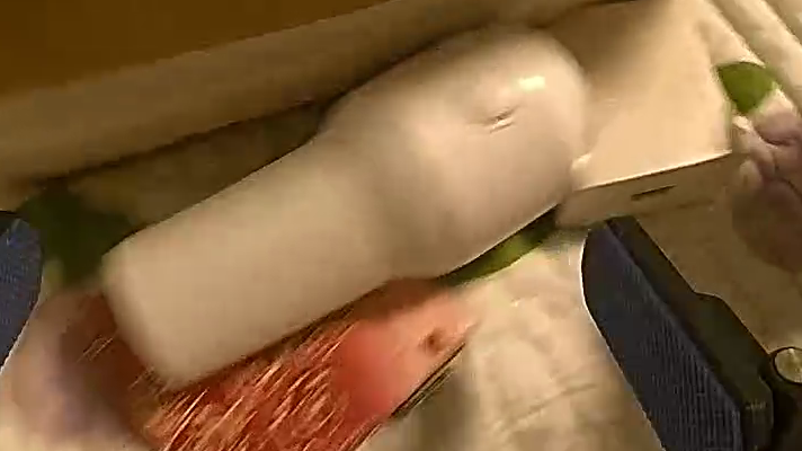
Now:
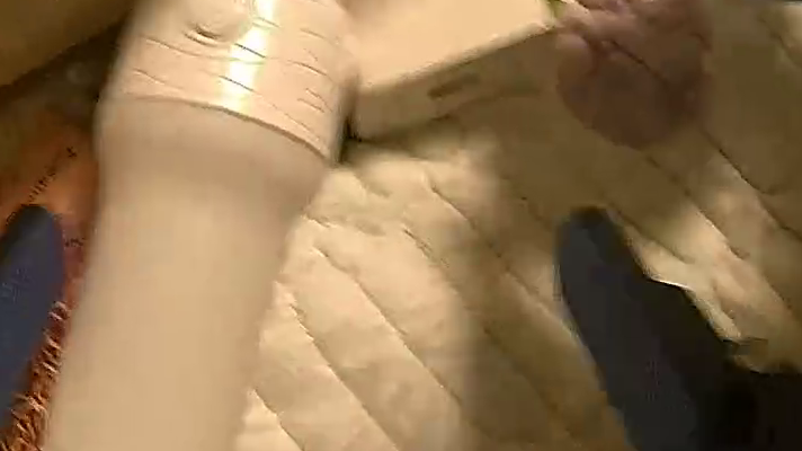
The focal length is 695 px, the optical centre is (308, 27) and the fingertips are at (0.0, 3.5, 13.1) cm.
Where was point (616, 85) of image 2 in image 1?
[776, 212]
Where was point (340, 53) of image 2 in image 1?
[567, 151]
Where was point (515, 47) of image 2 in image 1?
[704, 167]
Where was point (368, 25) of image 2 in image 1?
[588, 128]
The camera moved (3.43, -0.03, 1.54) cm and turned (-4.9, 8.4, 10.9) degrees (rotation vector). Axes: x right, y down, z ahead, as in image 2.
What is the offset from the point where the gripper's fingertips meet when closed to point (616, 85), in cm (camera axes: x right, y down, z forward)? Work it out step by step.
In image 1: (776, 212)
Lens distortion: too large to triangulate
Depth ≈ 15.4 cm
Right of the camera ≈ 7.4 cm
Down from the camera ≈ 1.4 cm
Offset = (right, down, depth) - fingertips = (7.4, 1.4, 15.4) - (0.0, 3.5, 13.1) = (7.4, -2.1, 2.3) cm
Between the fingers? no
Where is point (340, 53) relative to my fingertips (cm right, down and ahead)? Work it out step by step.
In image 1: (567, 151)
Lens distortion: too large to triangulate
Depth ≈ 12.6 cm
Right of the camera = (x - centre x) × depth / focal length = (340 - 308) × 12.6 / 695 = 0.6 cm
Down from the camera = (y - centre y) × depth / focal length = (53 - 27) × 12.6 / 695 = 0.5 cm
Offset = (right, down, depth) - fingertips = (0.6, 0.5, 12.6) - (0.0, 3.5, 13.1) = (0.6, -3.0, -0.5) cm
Between the fingers? no
